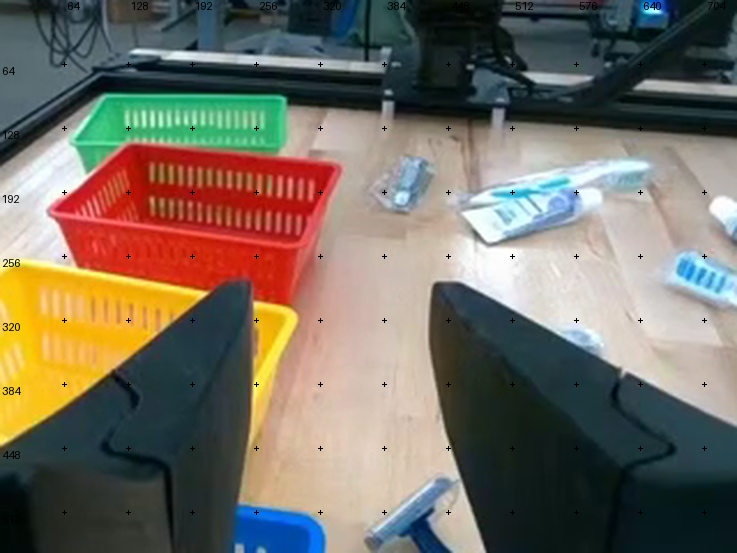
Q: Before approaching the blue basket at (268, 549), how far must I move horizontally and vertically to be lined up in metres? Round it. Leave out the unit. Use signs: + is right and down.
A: (-0.01, 0.12)
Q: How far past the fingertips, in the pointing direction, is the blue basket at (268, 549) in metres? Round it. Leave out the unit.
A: 0.07
